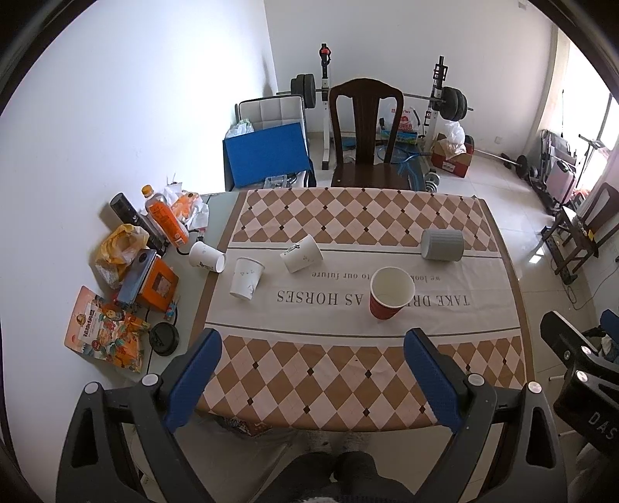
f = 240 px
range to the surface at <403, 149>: 1.832 m.
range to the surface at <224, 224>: 0.725 m.
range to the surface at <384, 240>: 0.640 m.
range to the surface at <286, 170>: 1.278 m.
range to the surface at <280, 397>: 0.441 m.
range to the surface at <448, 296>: 0.530 m.
